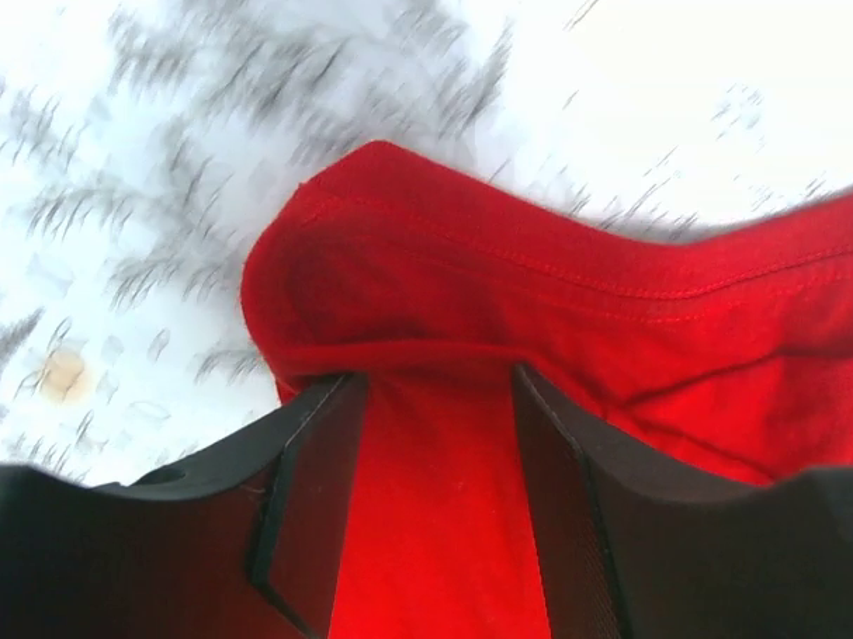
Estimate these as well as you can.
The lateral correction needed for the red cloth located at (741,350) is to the right.
